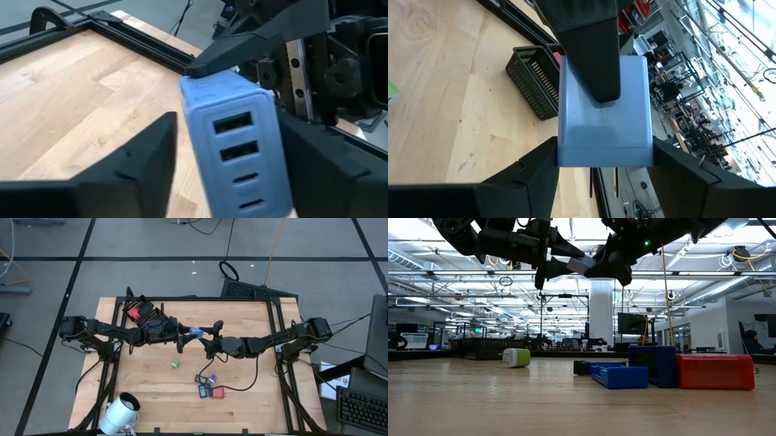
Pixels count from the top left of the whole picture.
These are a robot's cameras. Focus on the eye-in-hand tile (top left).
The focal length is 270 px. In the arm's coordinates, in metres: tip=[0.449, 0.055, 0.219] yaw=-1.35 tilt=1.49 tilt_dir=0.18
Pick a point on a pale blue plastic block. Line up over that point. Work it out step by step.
Pale blue plastic block: at (236, 144)
Going straight down, the gripper lands at: (222, 119)
Gap right in the image ≈ -0.002 m
Gap up in the image ≈ -0.026 m
Image right, in the arm's axes = (cos(yaw), sin(yaw)) = (cos(-1.35), sin(-1.35)) = (0.219, -0.976)
Image up, in the arm's axes = (-sin(yaw), cos(yaw)) = (0.976, 0.219)
Move = gap right × image right + gap up × image up = -0.002 × (0.219, -0.976) + (-0.026) × (0.976, 0.219) = (-0.026, -0.004) m
Target = tip + move = (0.449, 0.055) + (-0.026, -0.004) = (0.423, 0.051) m
Length of the move = √((-0.026)² + (-0.004)²) = 0.026 m
Lined up to begin with (within 0.02 m)? 0.026 ≥ 0.02, so no
